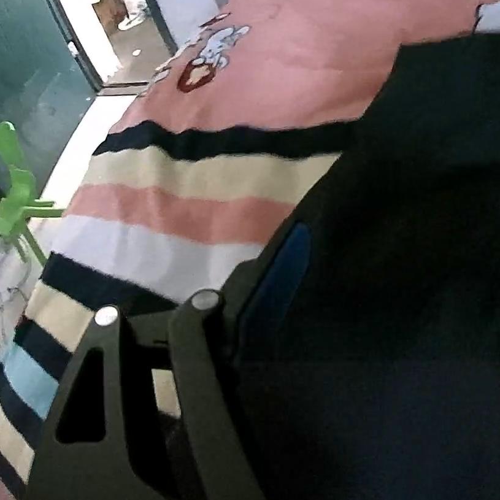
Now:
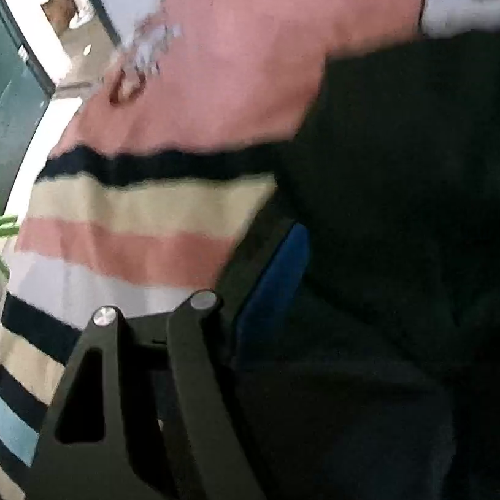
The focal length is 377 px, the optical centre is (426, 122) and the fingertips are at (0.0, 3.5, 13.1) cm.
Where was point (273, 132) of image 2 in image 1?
[342, 116]
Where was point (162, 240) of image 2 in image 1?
[230, 204]
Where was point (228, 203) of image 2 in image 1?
[297, 173]
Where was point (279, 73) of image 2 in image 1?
[344, 70]
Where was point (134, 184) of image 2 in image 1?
[202, 156]
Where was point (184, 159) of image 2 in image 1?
[255, 136]
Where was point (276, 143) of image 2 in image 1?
[347, 123]
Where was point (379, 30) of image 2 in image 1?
[436, 39]
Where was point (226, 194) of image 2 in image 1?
[296, 165]
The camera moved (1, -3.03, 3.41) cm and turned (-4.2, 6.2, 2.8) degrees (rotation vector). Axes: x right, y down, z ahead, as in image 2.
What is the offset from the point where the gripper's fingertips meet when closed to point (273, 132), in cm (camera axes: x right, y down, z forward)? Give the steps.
In image 1: (342, 116)
Lens distortion: small
Without the rotation = (342, 116) rotated by (4.2, -6.2, -2.8) degrees = (297, 93)
Shift in y = 93 - 132 = -39 px
Pixels from centre = 93 - 122 = -29 px
Depth = (focal length * move down - pixels from centre * move ahead) / shift = (377 * (-3.03) - (-29) * 3.41) / (-39) = (-1142.31 - (-98.89)) / (-39) = -1043.42 / (-39) = 26.8 cm
Right of the camera: about -11.4 cm
Down from the camera: about 0.8 cm
Offset = (right, down, depth) - fingertips = (-11.4, 0.8, 26.8) - (0.0, 3.5, 13.1) = (-11.4, -2.7, 13.7) cm
Between the fingers? no
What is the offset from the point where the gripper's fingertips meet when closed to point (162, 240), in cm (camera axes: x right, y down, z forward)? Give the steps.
In image 1: (230, 204)
Lens distortion: too large to triangulate
Estimated depth: about 20.1 cm
Right of the camera: about -18.0 cm
Down from the camera: about 8.1 cm
Offset = (right, down, depth) - fingertips = (-18.0, 8.1, 20.1) - (0.0, 3.5, 13.1) = (-18.0, 4.6, 7.0) cm
Between the fingers? no
